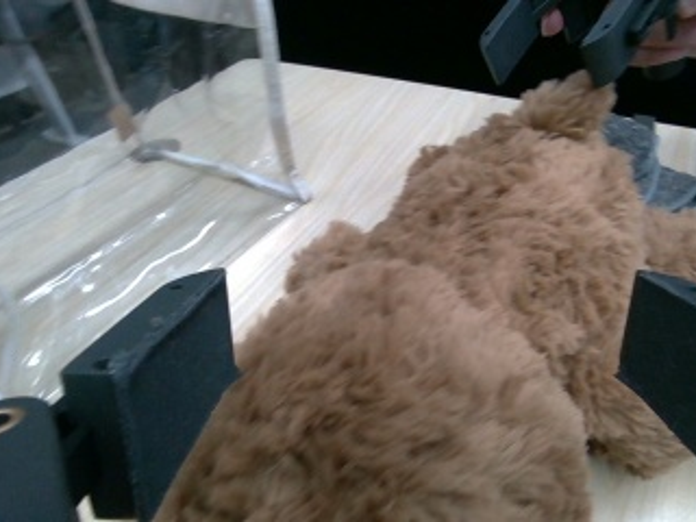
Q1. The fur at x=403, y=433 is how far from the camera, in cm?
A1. 10.9 centimetres

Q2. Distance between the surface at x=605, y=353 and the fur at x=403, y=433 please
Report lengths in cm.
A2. 10.5 centimetres

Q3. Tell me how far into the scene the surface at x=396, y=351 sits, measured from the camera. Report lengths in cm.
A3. 12.2 centimetres

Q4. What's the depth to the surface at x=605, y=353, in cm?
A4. 17.0 centimetres

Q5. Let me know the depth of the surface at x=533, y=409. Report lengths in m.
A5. 0.122 metres

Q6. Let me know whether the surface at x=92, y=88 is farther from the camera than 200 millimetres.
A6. Yes

